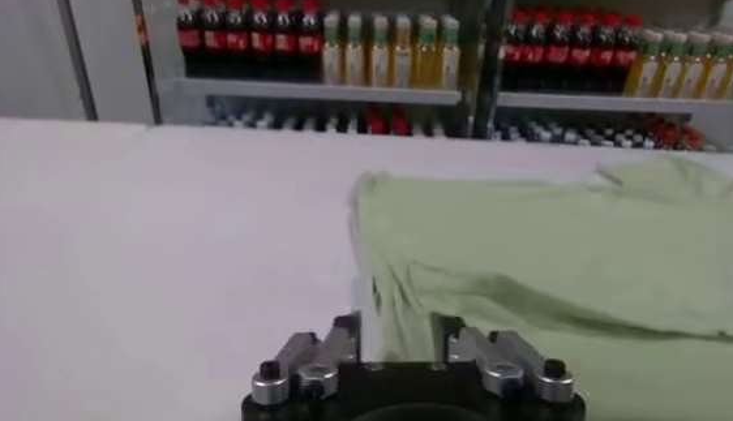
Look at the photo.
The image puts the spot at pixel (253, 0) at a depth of 1.28 metres.
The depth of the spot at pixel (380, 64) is 1.32 metres.
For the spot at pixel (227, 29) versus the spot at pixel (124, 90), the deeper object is the spot at pixel (124, 90).
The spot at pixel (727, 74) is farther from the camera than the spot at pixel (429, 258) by 0.92 metres.
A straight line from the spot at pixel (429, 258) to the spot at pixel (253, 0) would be 1.18 metres long.
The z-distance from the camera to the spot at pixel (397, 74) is 1.33 metres.
